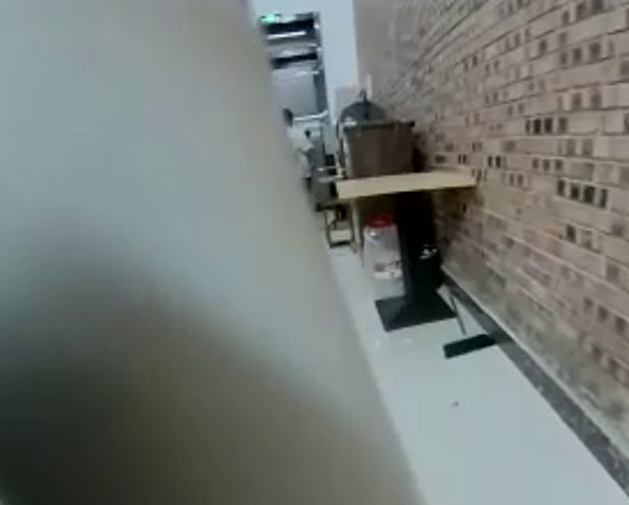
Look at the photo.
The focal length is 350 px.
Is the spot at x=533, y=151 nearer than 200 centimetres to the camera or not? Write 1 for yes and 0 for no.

1

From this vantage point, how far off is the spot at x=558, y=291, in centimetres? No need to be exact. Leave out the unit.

88

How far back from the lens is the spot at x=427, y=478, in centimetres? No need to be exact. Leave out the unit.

83

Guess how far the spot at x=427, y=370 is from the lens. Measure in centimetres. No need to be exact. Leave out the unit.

135

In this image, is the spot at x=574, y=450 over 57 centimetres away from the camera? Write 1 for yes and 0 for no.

1

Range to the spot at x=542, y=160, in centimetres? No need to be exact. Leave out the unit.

93

